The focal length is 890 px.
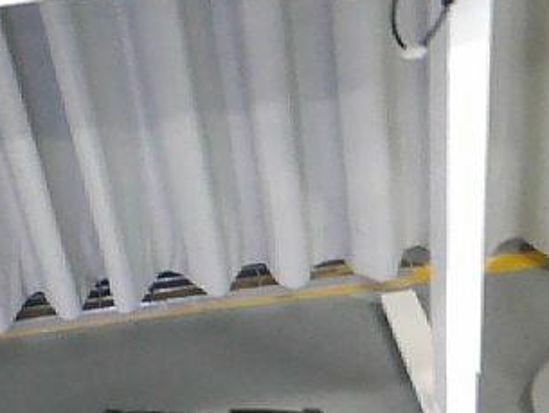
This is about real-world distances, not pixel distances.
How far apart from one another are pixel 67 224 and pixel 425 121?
650 millimetres

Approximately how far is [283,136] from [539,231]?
523mm

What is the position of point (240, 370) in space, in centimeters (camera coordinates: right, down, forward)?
(-5.8, 27.8, 149.5)

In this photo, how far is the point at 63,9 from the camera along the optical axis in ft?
4.359

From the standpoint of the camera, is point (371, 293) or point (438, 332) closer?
point (438, 332)

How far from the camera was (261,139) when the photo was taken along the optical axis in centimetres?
149.9

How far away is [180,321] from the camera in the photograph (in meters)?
1.621

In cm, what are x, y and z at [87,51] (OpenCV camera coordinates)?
(-29.4, -24.4, 139.1)

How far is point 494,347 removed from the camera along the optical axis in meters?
1.507

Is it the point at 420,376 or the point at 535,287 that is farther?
the point at 535,287

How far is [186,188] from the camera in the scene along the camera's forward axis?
1.523m

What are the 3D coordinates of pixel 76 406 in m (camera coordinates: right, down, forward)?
(-0.328, 0.332, 1.449)

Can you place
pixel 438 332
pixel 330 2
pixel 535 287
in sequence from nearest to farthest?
pixel 438 332 < pixel 330 2 < pixel 535 287

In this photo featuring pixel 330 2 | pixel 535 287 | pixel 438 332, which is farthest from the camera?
pixel 535 287

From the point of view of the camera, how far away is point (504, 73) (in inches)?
60.40

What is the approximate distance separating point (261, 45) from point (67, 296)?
57.7 centimetres

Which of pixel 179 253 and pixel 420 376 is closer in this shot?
pixel 420 376

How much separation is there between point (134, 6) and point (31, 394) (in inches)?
26.27

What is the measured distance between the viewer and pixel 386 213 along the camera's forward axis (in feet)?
5.206

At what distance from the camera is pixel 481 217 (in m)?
1.100

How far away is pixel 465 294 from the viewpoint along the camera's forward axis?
45.38 inches

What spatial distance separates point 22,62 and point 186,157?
0.306 m

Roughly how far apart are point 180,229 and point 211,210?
0.086 metres
